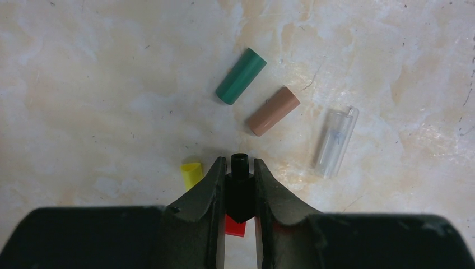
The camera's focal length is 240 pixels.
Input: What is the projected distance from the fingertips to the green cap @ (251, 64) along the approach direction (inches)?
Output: Estimated 1.0 inches.
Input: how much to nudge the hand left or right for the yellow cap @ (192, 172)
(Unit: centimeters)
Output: 3.0 centimeters to the left to line up with the yellow cap @ (192, 172).
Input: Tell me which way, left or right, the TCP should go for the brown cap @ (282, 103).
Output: I'm going with right.
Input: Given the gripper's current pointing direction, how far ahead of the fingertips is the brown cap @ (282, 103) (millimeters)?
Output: 18 millimeters forward.
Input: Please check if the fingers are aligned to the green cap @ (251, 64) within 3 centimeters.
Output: no
